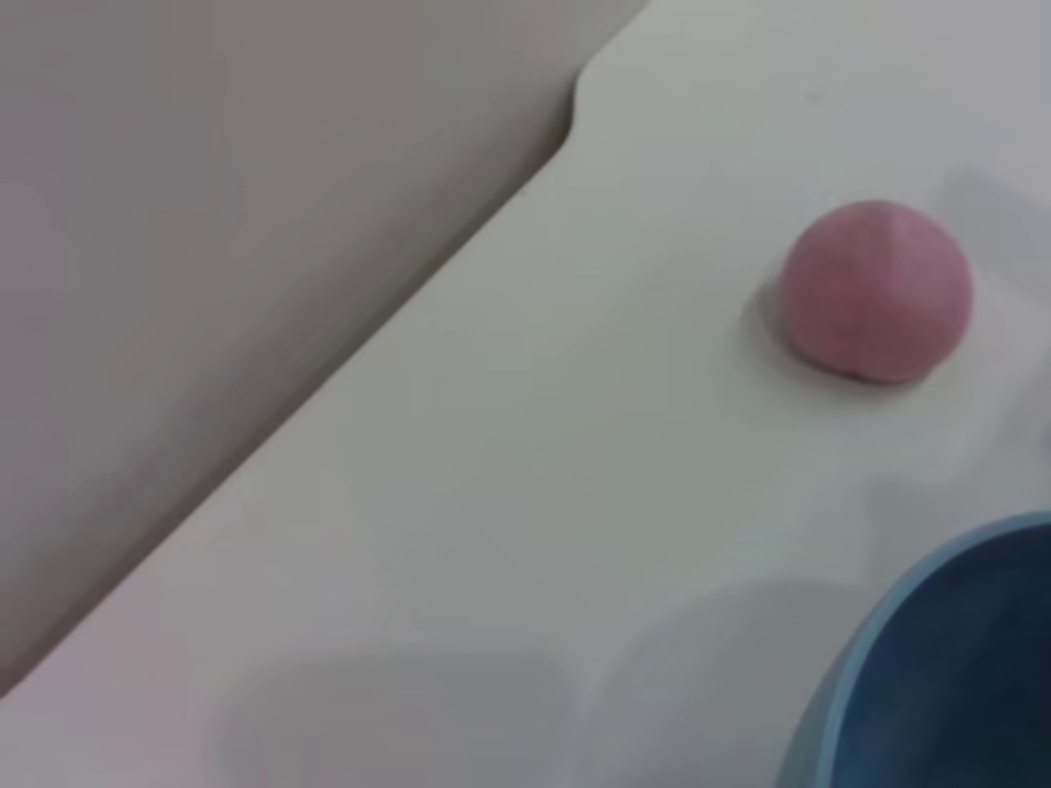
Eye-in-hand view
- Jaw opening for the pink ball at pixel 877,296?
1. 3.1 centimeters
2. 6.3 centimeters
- 2
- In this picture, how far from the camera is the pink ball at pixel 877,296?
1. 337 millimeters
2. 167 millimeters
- 1
